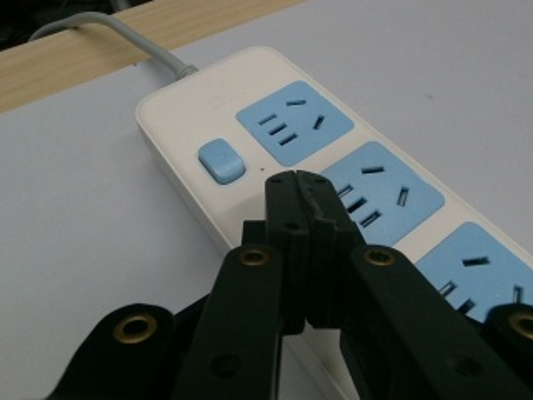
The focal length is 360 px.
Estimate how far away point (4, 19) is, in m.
1.473
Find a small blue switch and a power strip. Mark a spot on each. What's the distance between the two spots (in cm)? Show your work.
Small blue switch: at (222, 162), depth ~ 12.6 cm
Power strip: at (247, 120), depth ~ 13.9 cm
Gap in the image plane ~ 1.9 cm
Depth gap = 13.9 - 12.6 = 1.3 cm
Distance = sqrt(gap in the image plane**2 + depth gap**2) = sqrt(1.9**2 + 1.3**2) = 2.3 cm
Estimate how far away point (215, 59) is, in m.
0.206
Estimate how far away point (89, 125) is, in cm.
18.2
